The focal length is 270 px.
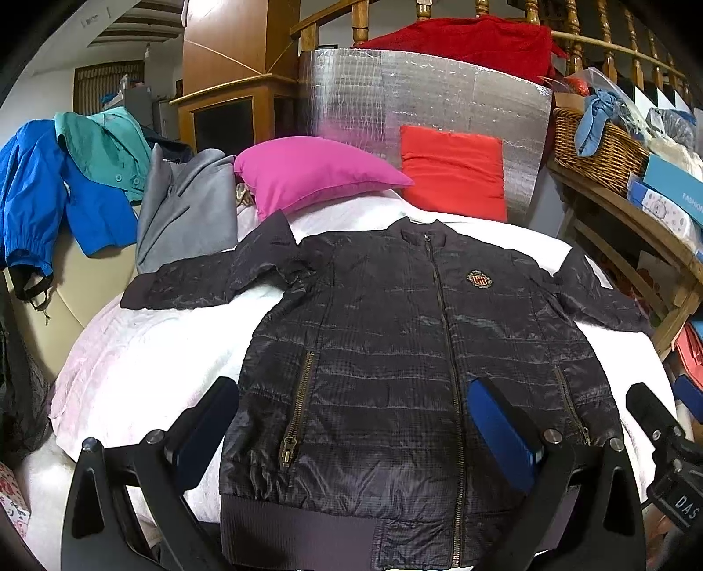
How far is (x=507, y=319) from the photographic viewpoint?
36.2 centimetres

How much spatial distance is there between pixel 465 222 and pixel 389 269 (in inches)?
15.68

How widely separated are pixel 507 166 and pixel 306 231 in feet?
2.843

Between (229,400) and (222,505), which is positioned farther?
(222,505)

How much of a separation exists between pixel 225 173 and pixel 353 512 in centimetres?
75.4

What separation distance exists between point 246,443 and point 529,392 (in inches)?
12.65

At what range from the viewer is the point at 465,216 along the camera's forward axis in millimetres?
740

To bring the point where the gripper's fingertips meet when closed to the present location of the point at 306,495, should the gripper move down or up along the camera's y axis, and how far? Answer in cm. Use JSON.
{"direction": "down", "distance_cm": 13.4}

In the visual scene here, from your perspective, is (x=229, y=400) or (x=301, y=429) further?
(x=301, y=429)

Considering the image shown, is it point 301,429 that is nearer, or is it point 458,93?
point 301,429

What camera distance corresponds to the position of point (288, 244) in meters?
0.401

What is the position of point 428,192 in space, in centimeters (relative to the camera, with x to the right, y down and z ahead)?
(25.0, -35.9, 81.0)

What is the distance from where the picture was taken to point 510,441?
6.7 centimetres

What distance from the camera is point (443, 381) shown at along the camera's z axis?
0.285 metres

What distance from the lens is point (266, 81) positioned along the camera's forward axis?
2.084ft

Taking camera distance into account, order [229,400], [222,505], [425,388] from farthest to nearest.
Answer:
1. [425,388]
2. [222,505]
3. [229,400]

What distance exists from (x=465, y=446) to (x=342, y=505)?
0.426 ft

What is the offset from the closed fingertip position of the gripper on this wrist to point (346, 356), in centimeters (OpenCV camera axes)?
(-0.6, 2.9, 18.4)

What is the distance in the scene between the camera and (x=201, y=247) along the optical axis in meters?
0.533

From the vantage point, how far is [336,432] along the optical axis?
0.236m

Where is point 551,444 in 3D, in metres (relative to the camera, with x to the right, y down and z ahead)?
(0.060, 0.043, 0.056)

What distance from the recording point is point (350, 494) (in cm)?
19.0

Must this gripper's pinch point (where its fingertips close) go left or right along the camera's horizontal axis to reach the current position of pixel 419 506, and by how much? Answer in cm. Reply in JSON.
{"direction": "right", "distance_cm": 6.0}

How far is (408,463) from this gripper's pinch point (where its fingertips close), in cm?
14.6

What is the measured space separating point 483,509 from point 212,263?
56.1 cm

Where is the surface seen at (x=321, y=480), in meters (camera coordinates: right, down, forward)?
(-0.027, 0.157, 0.199)

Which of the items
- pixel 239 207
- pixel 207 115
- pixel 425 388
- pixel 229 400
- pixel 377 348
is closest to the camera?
pixel 229 400
